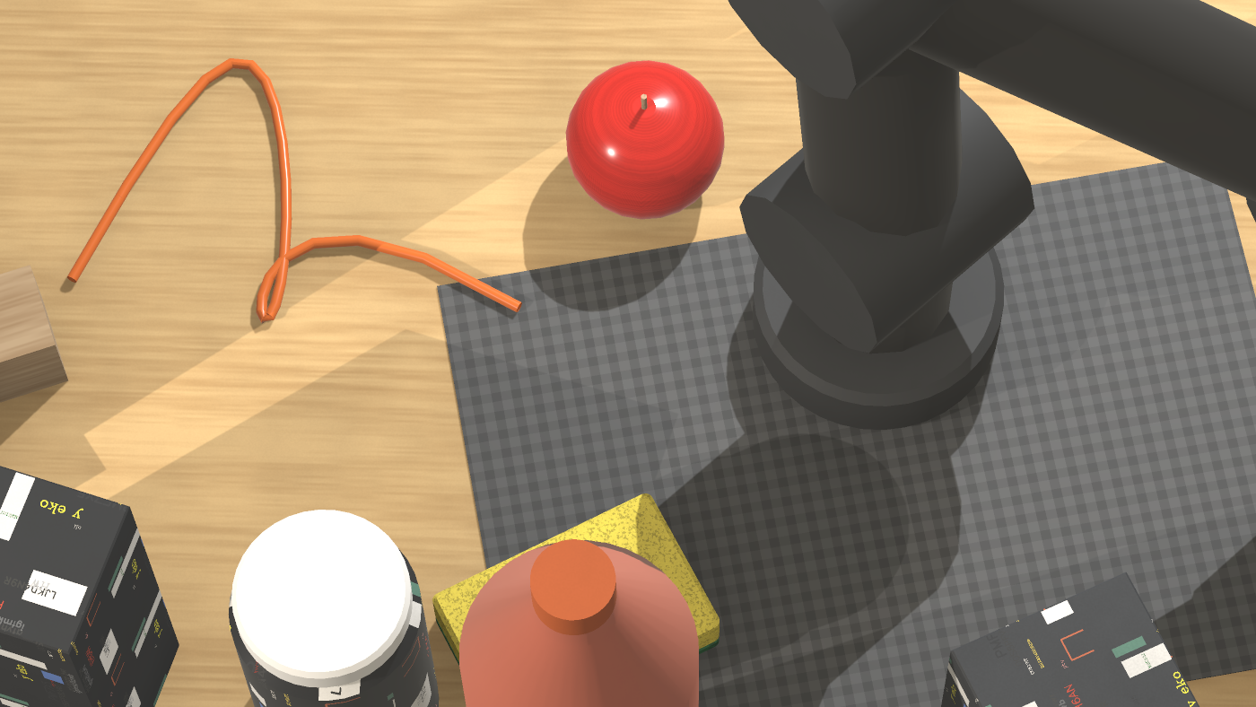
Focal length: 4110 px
Q: Compute the norm of the vector from point (825, 352) to the jar at (330, 617). Don't use digits.
A: Twenty-eight centimetres.
Q: Depth to the jar at (330, 617), please. Don't use digits.
A: One hundred sixty centimetres.
Q: How far does the camera sit from point (41, 364)? Don't use digits.
A: One hundred seventy-eight centimetres.
Q: Please compute the straight-line distance between point (339, 522) and point (907, 408). Don't use digits.
A: Twenty-eight centimetres.
Q: Give me the range from the camera to point (247, 269). Don't use digits.
A: One hundred eighty-two centimetres.
Q: distance camera point (809, 350)
Don't use digits.
A: One hundred seventy-six centimetres.
